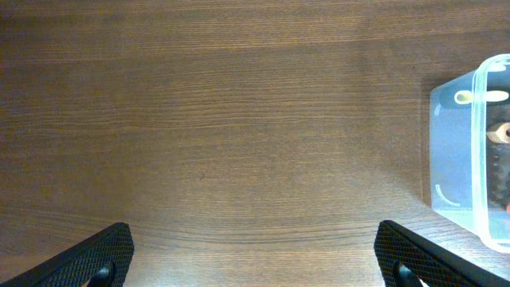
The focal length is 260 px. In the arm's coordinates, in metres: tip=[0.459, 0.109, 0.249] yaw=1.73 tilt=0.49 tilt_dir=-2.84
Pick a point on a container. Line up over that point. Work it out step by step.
Container: at (470, 102)
Spot straight below the gripper: (269, 174)
Offset right in the image ≈ 0.196 m
Offset up in the image ≈ 0.079 m
Image right, in the arm's axes = (cos(yaw), sin(yaw)) = (cos(1.73), sin(1.73)) = (-0.159, 0.987)
Image up, in the arm's axes = (-sin(yaw), cos(yaw)) = (-0.987, -0.159)
Move = offset right × image right + offset up × image up = 0.196 × (-0.159, 0.987) + 0.079 × (-0.987, -0.159) = (-0.109, 0.181) m
New position = tip + move = (0.459, 0.109) + (-0.109, 0.181) = (0.350, 0.290) m
Length of the move = √((-0.109)² + 0.181²) = 0.211 m
Lined up before the move (within 0.02 m)? 0.211 ≥ 0.02, so no
